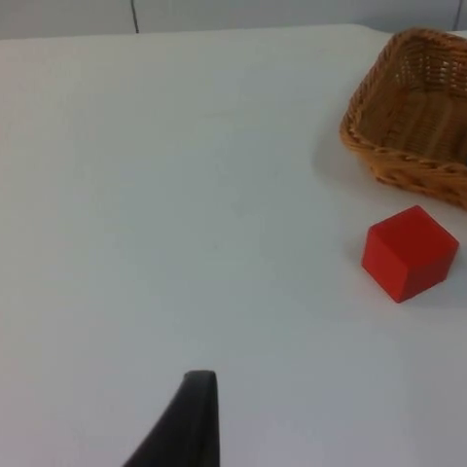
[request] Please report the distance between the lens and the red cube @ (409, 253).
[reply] Estimated at 449 millimetres.
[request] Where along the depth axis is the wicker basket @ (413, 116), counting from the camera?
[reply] That's 607 millimetres.
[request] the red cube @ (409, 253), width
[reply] About 65 millimetres, judging by the image.
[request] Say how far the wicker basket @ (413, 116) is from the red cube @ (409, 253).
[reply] My estimate is 215 millimetres.
